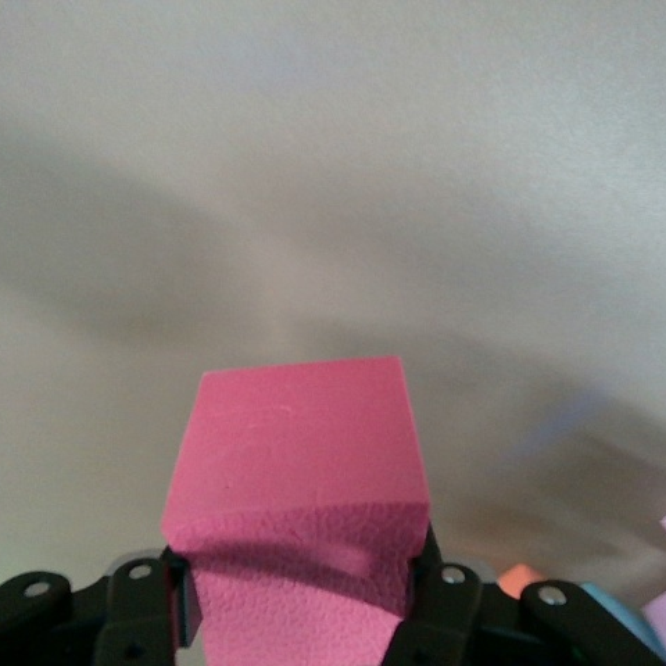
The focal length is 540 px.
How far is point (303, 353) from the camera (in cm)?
28.5
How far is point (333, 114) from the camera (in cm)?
22.9
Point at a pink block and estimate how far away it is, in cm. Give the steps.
Pixel: (299, 507)
Endpoints: (165, 511), (428, 511)
Apparent size = 428 - 165 = 263 px
True size ≈ 6.0 cm
Depth = focal length · true size / apparent size = 540 · 6.0 / 263 = 12.3 cm
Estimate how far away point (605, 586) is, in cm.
40.5
